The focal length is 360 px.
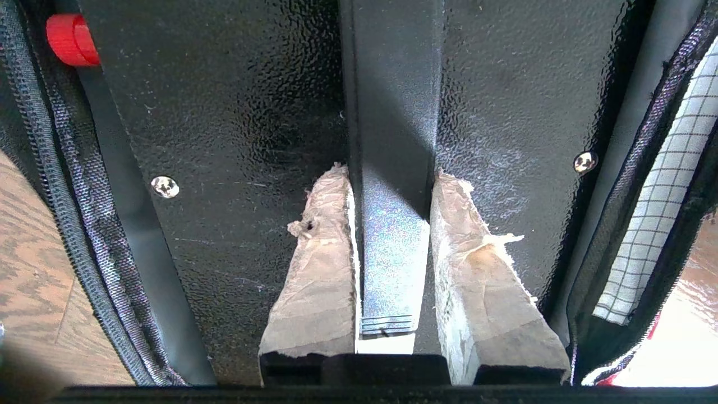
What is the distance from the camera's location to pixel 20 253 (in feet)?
0.947

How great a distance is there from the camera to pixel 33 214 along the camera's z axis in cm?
27.4

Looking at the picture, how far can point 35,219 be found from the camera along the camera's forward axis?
276 mm

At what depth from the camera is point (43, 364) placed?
35.6 cm

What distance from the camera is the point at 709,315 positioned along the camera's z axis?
1.385 ft

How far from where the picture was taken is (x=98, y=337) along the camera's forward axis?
0.344 metres

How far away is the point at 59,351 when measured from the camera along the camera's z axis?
0.350 metres
